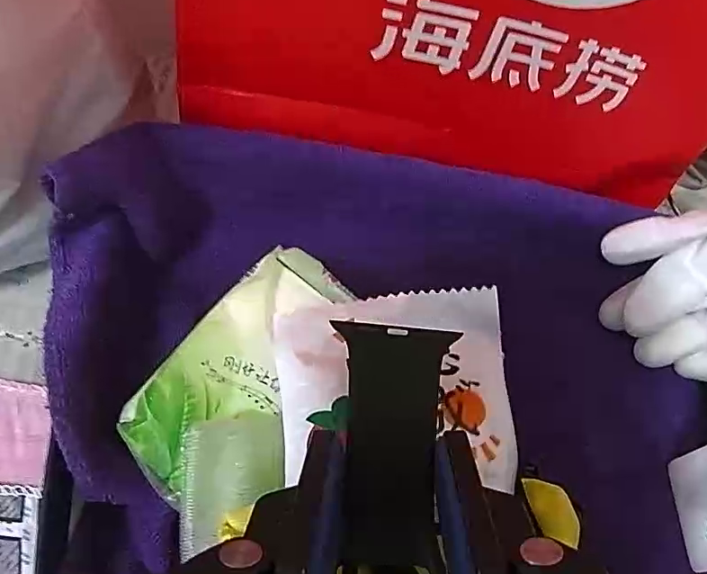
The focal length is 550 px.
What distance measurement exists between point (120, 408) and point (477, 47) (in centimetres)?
15.8

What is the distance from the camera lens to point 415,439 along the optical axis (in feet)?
0.41

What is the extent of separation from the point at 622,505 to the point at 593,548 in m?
0.02

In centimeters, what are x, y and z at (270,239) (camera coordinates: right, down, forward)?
(-3.1, -1.8, 20.7)

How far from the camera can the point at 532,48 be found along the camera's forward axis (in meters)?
0.17

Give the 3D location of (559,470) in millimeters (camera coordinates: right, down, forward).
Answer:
(76, 67, 186)

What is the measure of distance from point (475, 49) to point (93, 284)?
14.1cm

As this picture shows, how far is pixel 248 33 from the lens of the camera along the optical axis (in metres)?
0.17

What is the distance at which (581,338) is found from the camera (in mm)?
219

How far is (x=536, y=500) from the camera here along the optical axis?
5.71 inches

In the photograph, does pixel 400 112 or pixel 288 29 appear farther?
pixel 400 112

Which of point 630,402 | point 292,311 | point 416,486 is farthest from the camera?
point 630,402

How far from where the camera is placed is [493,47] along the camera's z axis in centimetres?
16.7

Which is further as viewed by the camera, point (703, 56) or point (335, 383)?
point (703, 56)

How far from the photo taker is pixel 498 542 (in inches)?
3.11

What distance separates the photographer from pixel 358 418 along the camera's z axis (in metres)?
0.13

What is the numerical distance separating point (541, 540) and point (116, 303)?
0.450 feet

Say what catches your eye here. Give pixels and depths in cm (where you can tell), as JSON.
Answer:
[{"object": "pale green packet", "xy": [208, 402], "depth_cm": 14.7}, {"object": "purple towel", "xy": [305, 204], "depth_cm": 20.6}, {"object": "white sachet", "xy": [476, 338]}, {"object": "black strap", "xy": [386, 392], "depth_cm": 12.9}]
